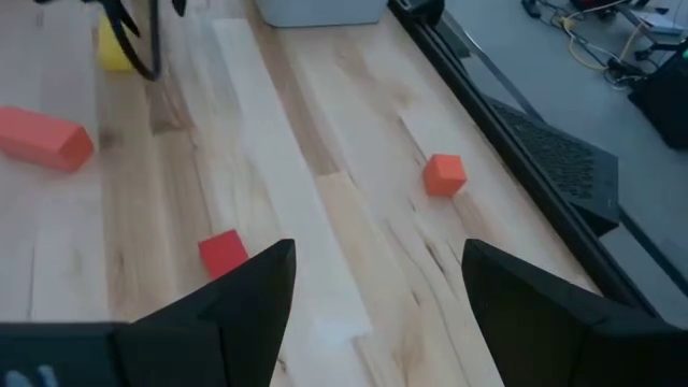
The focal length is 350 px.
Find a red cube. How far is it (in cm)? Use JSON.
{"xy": [224, 255], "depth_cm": 26.5}
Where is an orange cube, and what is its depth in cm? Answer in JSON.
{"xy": [445, 175], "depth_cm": 33.5}
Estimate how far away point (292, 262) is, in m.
0.10
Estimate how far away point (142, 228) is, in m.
0.28
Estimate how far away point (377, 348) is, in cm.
26.3
